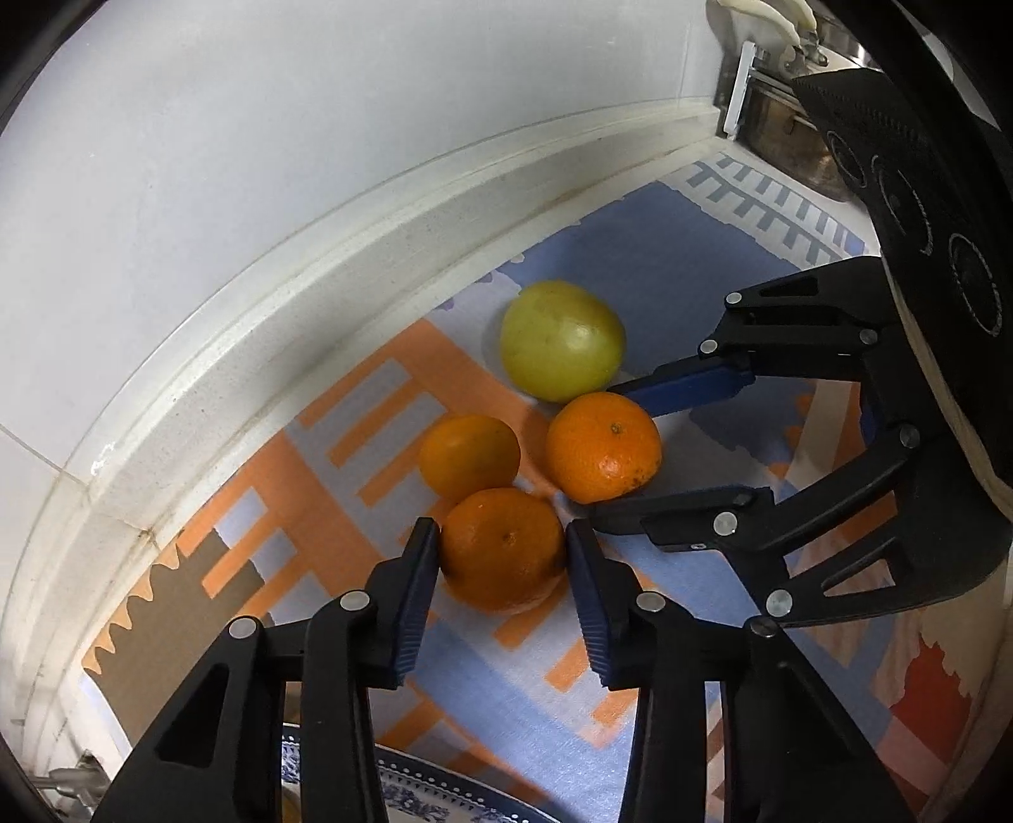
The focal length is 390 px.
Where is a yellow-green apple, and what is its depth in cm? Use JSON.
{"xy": [561, 339], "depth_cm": 13.3}
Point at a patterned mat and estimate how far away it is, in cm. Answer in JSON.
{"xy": [507, 697], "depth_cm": 11.2}
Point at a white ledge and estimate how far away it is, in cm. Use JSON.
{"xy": [285, 317], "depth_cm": 15.2}
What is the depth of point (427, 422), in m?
0.161
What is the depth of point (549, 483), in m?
0.148
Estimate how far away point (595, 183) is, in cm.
25.7
